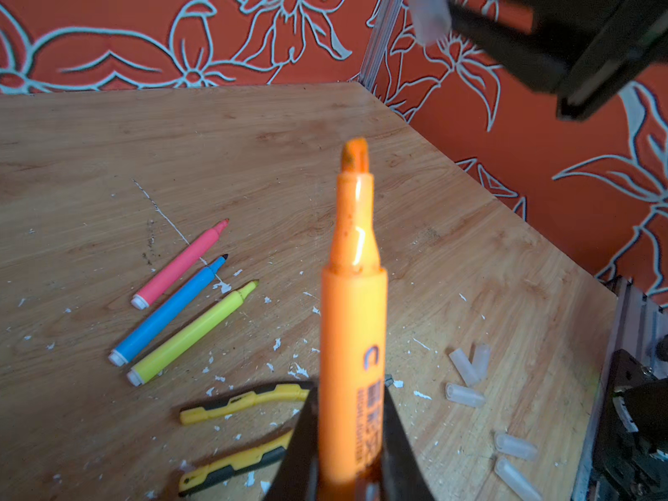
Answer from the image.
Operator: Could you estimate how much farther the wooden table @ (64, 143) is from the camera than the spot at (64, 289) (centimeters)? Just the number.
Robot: 9.1
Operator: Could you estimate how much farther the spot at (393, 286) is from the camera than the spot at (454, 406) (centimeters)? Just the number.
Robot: 7.0
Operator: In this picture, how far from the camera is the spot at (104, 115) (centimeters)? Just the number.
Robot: 38.6
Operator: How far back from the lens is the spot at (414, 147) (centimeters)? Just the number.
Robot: 59.8
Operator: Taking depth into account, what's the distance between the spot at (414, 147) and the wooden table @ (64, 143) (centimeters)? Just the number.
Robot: 56.6
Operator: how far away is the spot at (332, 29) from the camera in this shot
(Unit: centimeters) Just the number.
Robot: 62.0
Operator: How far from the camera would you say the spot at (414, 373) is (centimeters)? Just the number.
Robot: 29.4
